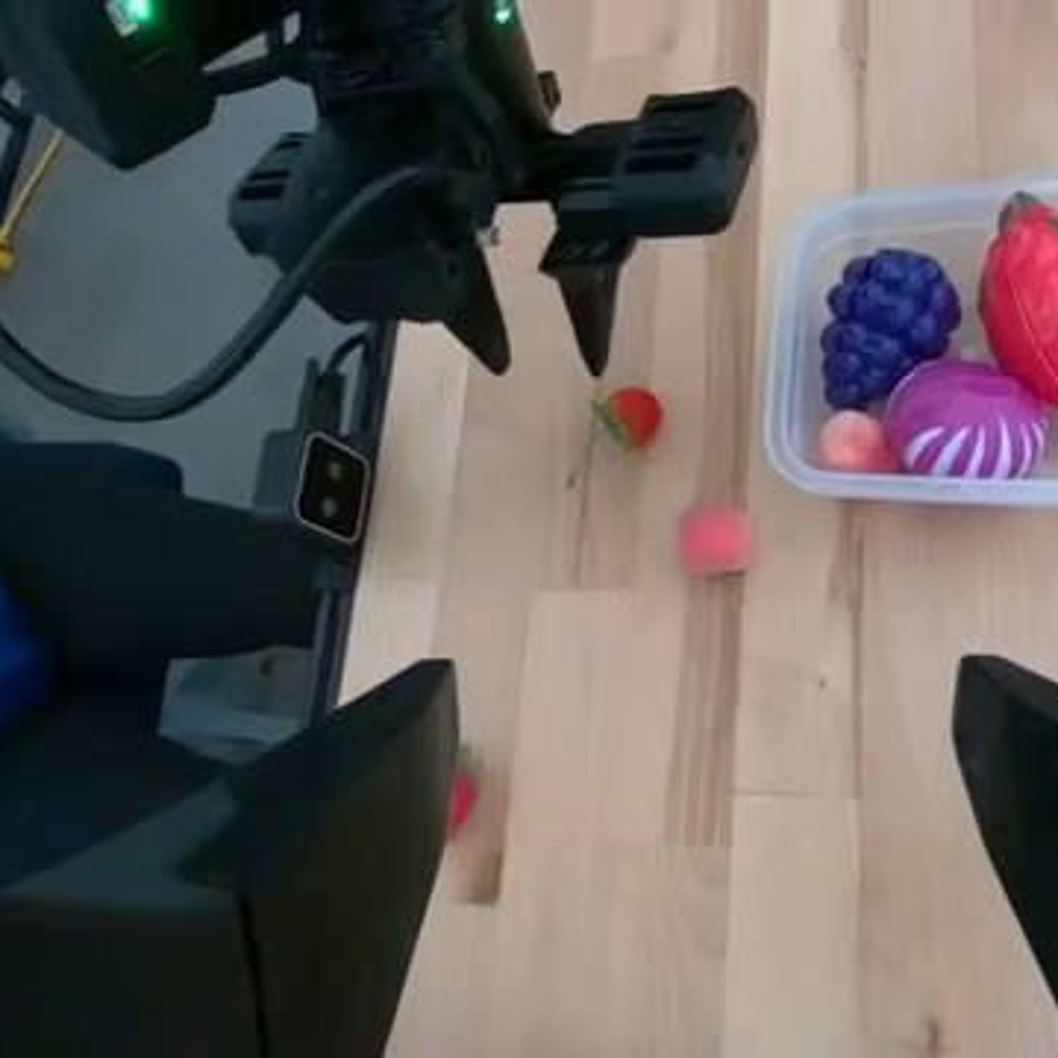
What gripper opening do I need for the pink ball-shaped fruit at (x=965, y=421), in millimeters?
54 mm
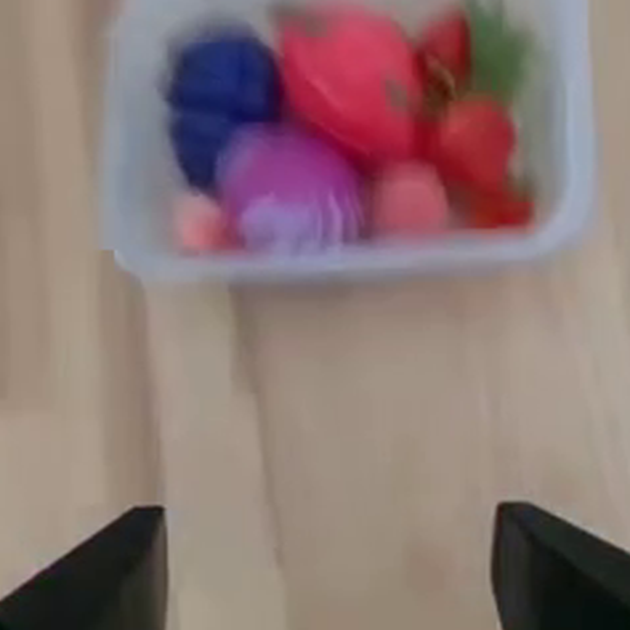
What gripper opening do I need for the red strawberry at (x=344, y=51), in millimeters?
48 mm
